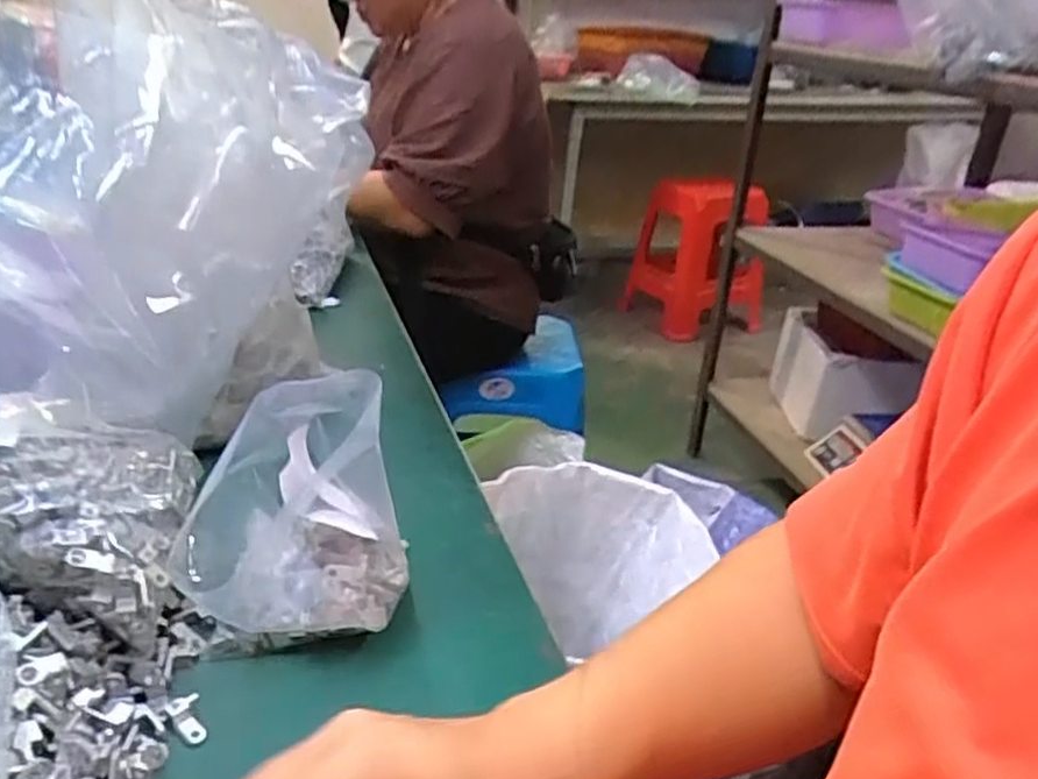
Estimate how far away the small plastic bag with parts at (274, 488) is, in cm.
41.7
